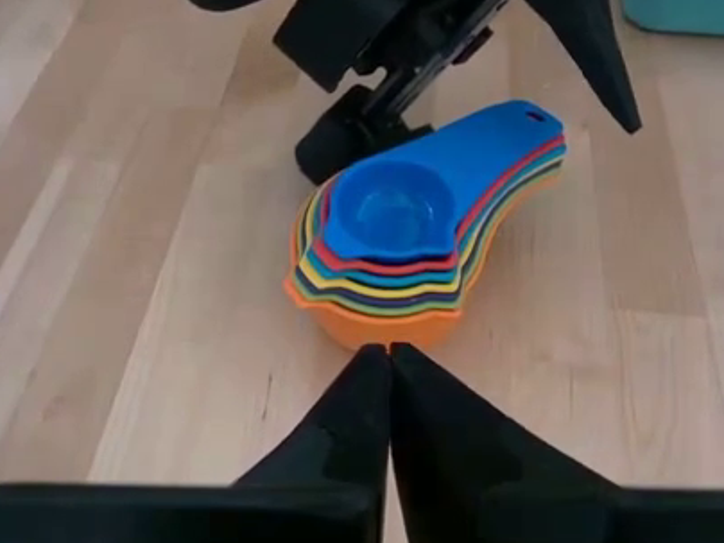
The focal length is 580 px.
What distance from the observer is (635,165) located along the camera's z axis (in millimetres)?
345

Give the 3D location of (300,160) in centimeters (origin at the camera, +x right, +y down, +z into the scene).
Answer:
(-3.4, -6.0, 31.1)

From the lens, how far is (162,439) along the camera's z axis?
0.868 ft

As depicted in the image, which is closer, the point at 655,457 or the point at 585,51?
the point at 585,51

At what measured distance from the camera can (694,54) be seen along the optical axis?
15.52 inches

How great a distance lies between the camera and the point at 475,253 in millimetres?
249

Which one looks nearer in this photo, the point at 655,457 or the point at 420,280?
the point at 420,280

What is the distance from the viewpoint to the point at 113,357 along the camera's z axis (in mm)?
287

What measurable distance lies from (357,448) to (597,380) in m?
0.240

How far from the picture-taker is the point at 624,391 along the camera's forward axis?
0.274 meters

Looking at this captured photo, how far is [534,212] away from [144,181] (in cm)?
23.1

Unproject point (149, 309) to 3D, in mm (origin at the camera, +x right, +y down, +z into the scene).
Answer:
(-113, 20, 301)

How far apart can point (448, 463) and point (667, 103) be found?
1.232 ft

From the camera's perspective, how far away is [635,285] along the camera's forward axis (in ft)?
0.995

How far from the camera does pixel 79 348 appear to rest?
290mm

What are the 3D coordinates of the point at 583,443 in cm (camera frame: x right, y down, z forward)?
(9.7, 7.6, 26.2)

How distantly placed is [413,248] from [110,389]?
0.164 meters

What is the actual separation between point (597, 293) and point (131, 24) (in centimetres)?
37.9

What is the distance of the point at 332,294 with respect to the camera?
0.800 feet

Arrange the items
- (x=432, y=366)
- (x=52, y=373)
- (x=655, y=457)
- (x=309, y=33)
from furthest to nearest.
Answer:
(x=52, y=373), (x=655, y=457), (x=309, y=33), (x=432, y=366)

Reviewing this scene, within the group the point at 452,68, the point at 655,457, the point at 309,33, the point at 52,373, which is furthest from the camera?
the point at 452,68

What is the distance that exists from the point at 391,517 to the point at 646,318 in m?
0.158

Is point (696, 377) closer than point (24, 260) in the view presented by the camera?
Yes
